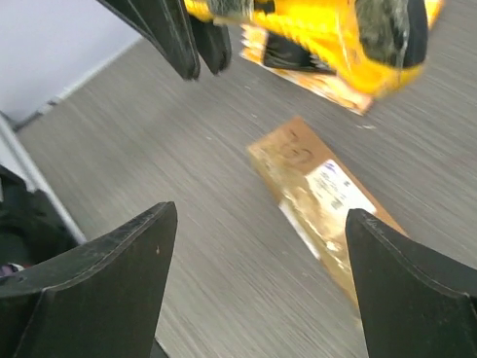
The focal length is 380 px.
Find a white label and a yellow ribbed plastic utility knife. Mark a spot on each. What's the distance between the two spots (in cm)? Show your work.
White label: pixel (333, 188), depth ≈ 40.5 cm
Yellow ribbed plastic utility knife: pixel (346, 0), depth ≈ 9.0 cm
Offset in the image plane ≈ 7.9 cm
Depth offset = 40.5 − 9.0 = 31.5 cm
Distance = √(offset in the image plane² + depth offset²) = √(7.9² + 31.5²) = 32.5 cm
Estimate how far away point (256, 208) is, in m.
0.488
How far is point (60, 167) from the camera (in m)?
0.579
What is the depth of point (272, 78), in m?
0.584
